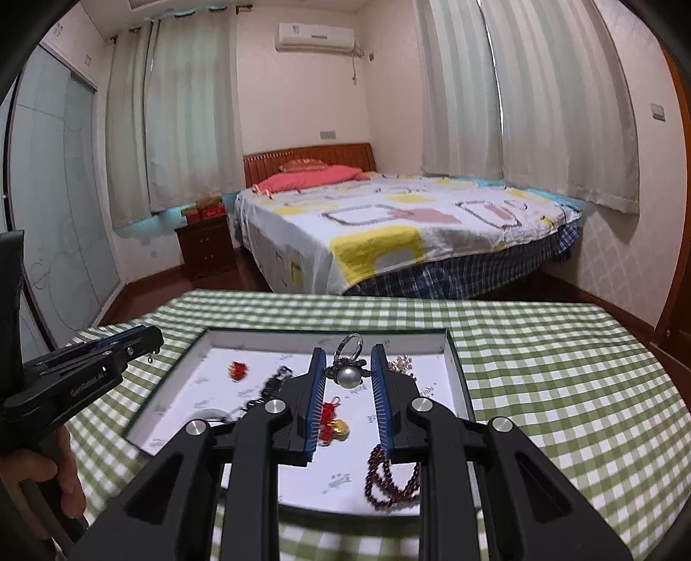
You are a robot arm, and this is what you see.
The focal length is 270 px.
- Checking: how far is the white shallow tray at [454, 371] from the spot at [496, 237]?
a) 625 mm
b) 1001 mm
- a
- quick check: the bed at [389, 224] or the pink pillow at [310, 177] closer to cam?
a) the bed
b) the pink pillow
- a
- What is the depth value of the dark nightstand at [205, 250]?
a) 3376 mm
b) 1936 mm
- b
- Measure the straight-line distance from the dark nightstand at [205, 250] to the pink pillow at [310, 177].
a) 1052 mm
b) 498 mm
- a
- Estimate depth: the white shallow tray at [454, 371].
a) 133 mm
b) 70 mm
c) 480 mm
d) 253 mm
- d
